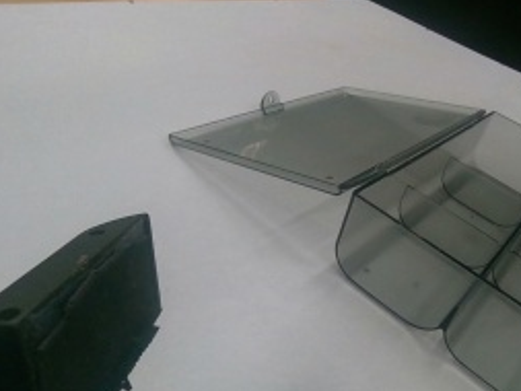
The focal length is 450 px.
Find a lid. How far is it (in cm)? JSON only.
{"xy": [326, 140], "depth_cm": 30.5}
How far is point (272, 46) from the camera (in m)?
0.431
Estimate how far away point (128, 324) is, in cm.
8.0
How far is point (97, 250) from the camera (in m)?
0.075
